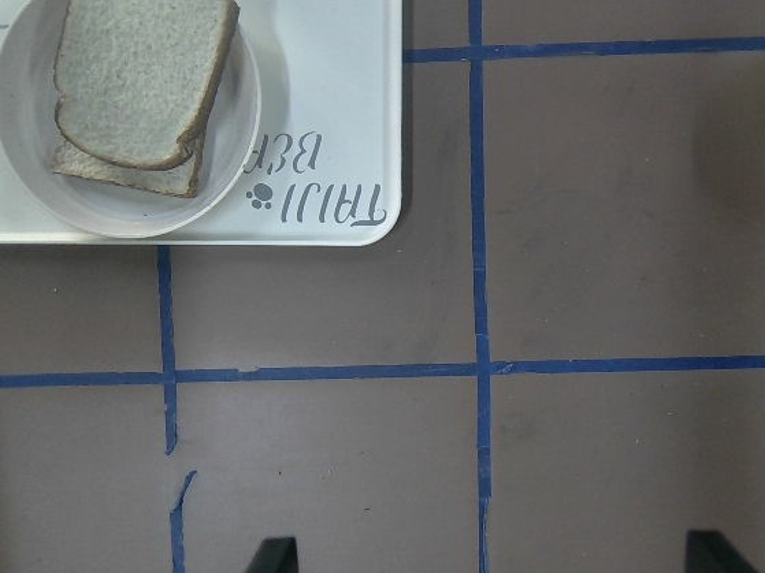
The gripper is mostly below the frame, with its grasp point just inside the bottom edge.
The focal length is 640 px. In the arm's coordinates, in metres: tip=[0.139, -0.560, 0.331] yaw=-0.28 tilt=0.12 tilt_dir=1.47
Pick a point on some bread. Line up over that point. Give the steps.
Bread: at (141, 55)
Spot straight below the gripper: (467, 394)
Offset right in the picture ≈ -0.221 m
Offset up in the picture ≈ 0.245 m
Picture right, in the arm's axes = (cos(yaw), sin(yaw)) = (cos(-0.28), sin(-0.28)) = (0.961, -0.276)
Picture up, in the arm's axes = (-sin(yaw), cos(yaw)) = (0.276, 0.961)
Move = offset right · picture right + offset up · picture up = -0.221 · (0.961, -0.276) + 0.245 · (0.276, 0.961) = (-0.145, 0.296) m
Goal = tip + move = (0.139, -0.560) + (-0.145, 0.296) = (-0.006, -0.264) m
Distance to move = √((-0.145)² + 0.296²) = 0.330 m
Lined up already (within 0.02 m)? 0.330 ≥ 0.02, so no
